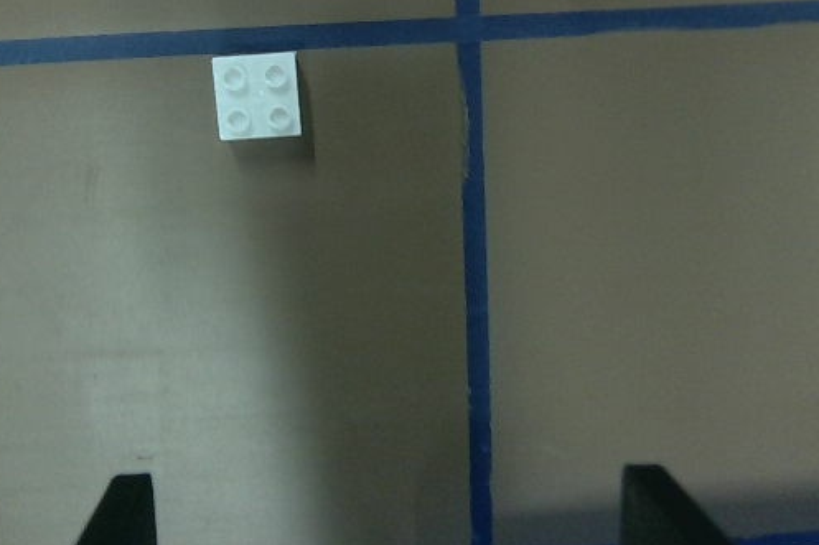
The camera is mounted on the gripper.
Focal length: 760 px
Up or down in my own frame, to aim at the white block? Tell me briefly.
Needs to go up.
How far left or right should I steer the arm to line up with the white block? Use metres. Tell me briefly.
Roughly 0.038 metres left.
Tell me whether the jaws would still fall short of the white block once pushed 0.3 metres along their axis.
no
